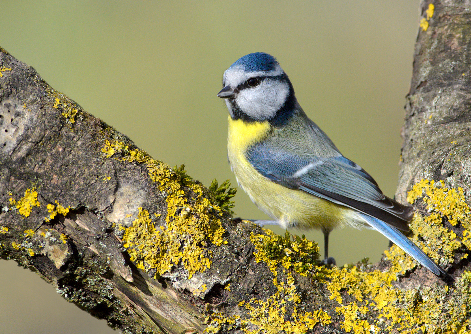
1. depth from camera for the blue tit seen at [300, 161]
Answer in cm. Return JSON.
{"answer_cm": 14.2}
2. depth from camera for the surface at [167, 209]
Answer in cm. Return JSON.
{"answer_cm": 9.7}
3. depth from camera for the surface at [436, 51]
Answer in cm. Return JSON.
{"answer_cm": 15.6}
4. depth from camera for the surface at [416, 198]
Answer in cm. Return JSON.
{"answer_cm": 12.5}
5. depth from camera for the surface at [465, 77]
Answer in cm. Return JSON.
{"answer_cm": 14.9}
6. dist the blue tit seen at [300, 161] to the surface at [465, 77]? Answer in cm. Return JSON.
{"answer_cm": 7.1}
